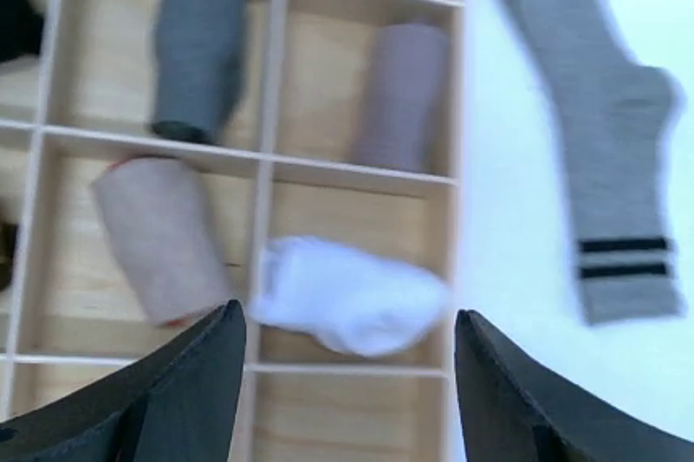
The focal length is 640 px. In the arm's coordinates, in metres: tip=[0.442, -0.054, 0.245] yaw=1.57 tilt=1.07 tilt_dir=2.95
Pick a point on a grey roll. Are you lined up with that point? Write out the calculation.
Grey roll: at (201, 18)
Spot straight below the gripper: (235, 333)
Error right in the picture ≈ -0.031 m
Error up in the picture ≈ 0.163 m
Picture right, in the arm's axes = (cos(yaw), sin(yaw)) = (cos(1.57), sin(1.57)) = (0.001, 1.000)
Picture up, in the arm's axes = (-sin(yaw), cos(yaw)) = (-1.000, 0.001)
Move = error right × picture right + error up × picture up = -0.031 × (0.001, 1.000) + 0.163 × (-1.000, 0.001) = (-0.163, -0.031) m
New position = tip + move = (0.442, -0.054) + (-0.163, -0.031) = (0.279, -0.085) m
Length of the move = √((-0.163)² + (-0.031)²) = 0.166 m
Lined up (within 0.02 m)? 0.166 ≥ 0.02, so no
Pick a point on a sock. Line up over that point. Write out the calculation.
Sock: at (615, 102)
Spot straight below the gripper: (235, 333)
Error right in the picture ≈ 0.258 m
Error up in the picture ≈ 0.167 m
Picture right, in the arm's axes = (cos(yaw), sin(yaw)) = (cos(1.57), sin(1.57)) = (0.001, 1.000)
Picture up, in the arm's axes = (-sin(yaw), cos(yaw)) = (-1.000, 0.001)
Move = error right × picture right + error up × picture up = 0.258 × (0.001, 1.000) + 0.167 × (-1.000, 0.001) = (-0.167, 0.258) m
New position = tip + move = (0.442, -0.054) + (-0.167, 0.258) = (0.275, 0.204) m
Length of the move = √((-0.167)² + 0.258²) = 0.307 m
Lined up to begin with (within 0.02 m)? 0.307 ≥ 0.02, so no
